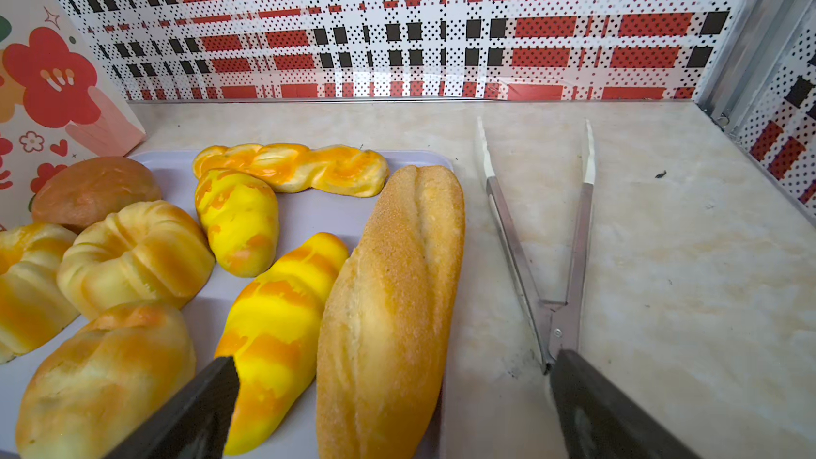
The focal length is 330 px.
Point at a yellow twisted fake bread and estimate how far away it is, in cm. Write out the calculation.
Location: (337, 169)
Opposite edges: (289, 192), (292, 144)
Apparent span = sqrt((292 - 289)^2 + (192 - 144)^2) = 48 px
True span: about 4.4 cm
Distance from the camera = focal length * true span / apparent span = 330 * 4.4 / 48 = 30.3 cm
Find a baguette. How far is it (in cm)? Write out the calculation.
Location: (386, 323)
Opposite edges: (323, 317), (448, 337)
Apparent span = sqrt((448 - 323)^2 + (337 - 317)^2) = 127 px
True span: about 6.3 cm
Distance from the camera = focal length * true span / apparent span = 330 * 6.3 / 127 = 16.4 cm
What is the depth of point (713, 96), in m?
0.38
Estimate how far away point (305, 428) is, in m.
0.17
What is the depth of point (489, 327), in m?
0.20
